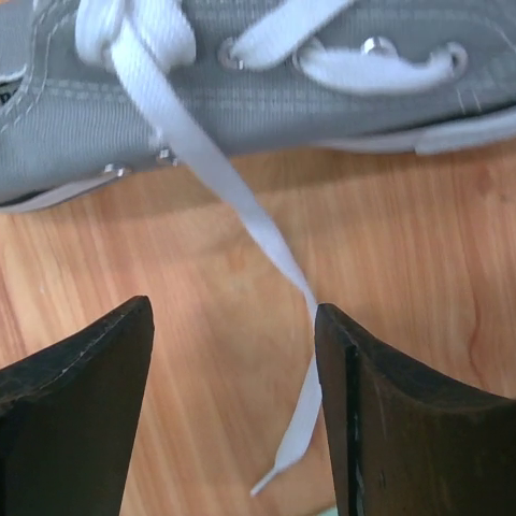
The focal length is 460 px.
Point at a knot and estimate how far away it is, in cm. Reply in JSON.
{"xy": [148, 24], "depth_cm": 9.3}
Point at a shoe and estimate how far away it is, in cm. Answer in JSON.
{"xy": [62, 94], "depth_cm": 11.7}
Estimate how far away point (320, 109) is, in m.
0.11
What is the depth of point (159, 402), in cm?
19.1
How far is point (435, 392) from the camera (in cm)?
7.2
